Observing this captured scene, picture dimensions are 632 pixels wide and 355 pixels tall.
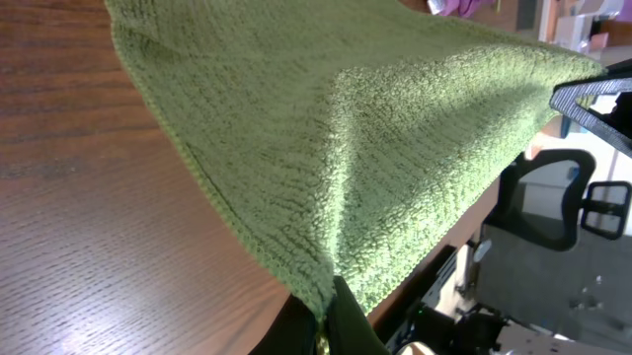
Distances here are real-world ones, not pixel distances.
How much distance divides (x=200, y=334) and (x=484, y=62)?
1.012ft

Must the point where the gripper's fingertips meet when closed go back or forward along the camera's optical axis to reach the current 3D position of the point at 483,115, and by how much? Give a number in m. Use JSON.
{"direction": "forward", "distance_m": 0.103}

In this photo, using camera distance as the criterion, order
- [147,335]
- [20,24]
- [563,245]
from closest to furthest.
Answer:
[20,24], [147,335], [563,245]

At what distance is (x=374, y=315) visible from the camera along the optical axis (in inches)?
19.68

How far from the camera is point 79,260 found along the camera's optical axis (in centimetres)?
19.7

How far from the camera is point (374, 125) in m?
0.172

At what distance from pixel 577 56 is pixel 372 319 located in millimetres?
423

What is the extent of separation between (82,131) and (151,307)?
135mm

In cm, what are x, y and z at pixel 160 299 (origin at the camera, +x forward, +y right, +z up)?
(24.2, -12.0, -9.2)

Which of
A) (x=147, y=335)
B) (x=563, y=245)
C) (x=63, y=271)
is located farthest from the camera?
(x=563, y=245)

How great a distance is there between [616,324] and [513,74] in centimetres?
357.3

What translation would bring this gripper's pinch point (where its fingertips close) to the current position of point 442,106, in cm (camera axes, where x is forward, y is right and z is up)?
(9.9, 7.6, 7.7)

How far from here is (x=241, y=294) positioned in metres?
0.301

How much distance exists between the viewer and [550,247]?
1564 mm

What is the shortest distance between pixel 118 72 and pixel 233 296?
205 mm

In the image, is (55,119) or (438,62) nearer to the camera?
(55,119)

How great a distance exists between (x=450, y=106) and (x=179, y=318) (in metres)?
0.256

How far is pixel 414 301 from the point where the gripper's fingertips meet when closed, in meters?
0.520

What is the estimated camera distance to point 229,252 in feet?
0.924

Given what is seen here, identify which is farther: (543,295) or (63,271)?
(543,295)

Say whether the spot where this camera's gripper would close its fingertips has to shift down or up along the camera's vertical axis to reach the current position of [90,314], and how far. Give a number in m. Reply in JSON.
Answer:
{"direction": "down", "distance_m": 0.055}

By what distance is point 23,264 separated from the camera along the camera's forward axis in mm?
177

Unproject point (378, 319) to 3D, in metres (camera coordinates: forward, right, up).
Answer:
(0.509, 0.096, -0.225)

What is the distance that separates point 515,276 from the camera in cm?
306.6

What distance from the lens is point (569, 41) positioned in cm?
100.9

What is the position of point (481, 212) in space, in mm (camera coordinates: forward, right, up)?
(836, 427, -90)

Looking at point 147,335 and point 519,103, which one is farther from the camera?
point 147,335
